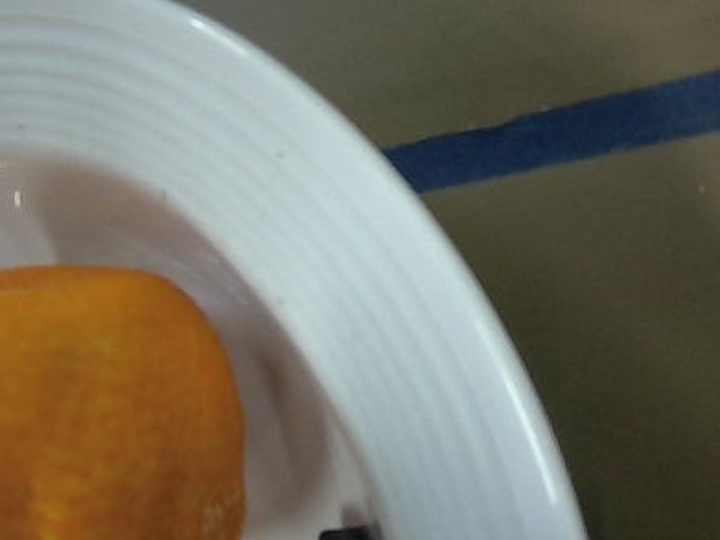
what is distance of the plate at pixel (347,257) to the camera Looks like 13.2 cm.
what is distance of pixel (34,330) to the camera Looks like 13.2 cm.
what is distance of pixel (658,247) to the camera Looks like 15.0 cm.
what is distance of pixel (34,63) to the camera Looks like 14.9 cm.
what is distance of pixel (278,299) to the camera Looks like 13.9 cm.
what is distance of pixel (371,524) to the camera Looks like 13.5 cm.
